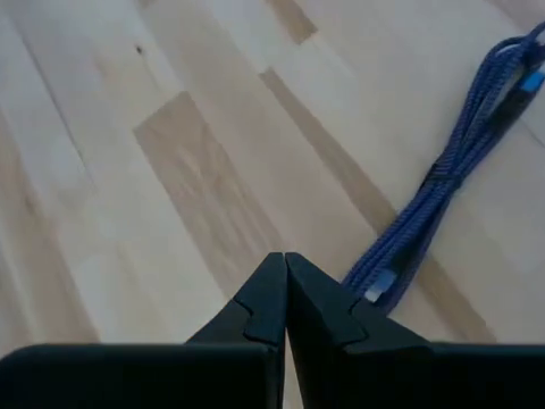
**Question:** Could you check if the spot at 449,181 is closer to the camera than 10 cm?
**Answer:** No

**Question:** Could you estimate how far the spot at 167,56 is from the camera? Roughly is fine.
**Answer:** Close to 25 cm.

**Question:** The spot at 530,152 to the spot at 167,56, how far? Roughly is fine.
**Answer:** The distance is about 23 cm.

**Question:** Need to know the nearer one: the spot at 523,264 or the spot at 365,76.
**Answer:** It looks like the spot at 523,264 is nearer.

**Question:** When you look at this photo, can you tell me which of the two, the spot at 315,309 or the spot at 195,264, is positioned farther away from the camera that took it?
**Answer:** My answer is the spot at 195,264.

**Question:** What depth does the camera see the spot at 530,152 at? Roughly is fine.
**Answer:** It's about 19 cm away.

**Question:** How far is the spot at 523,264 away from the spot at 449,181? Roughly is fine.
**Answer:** About 5 cm.

